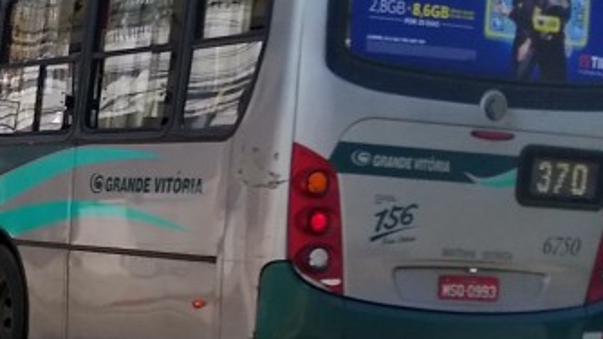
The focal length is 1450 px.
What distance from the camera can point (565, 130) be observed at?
331 inches

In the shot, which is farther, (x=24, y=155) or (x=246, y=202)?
(x=24, y=155)

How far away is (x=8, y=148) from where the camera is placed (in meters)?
10.3

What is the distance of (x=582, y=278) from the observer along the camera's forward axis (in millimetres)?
8528

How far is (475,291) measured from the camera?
815cm

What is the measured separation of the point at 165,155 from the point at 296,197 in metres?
1.26

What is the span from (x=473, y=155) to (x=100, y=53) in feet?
8.90

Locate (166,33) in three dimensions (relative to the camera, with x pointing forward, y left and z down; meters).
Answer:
(8.78, 0.82, -0.83)

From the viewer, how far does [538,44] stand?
8.37 metres

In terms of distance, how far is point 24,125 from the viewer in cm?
1021

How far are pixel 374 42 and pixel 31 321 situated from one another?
3488mm

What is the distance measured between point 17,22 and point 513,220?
422cm

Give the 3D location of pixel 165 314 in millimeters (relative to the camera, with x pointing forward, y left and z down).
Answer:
(8515, 799, 852)

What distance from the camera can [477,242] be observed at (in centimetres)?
811

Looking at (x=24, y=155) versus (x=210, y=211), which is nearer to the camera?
(x=210, y=211)

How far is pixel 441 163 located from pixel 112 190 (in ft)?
7.35

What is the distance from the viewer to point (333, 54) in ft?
25.4

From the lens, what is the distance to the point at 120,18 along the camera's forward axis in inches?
367

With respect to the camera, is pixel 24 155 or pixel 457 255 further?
pixel 24 155

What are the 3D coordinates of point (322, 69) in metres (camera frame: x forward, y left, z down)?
(7.70, -0.11, -0.53)

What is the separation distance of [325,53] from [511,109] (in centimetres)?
120
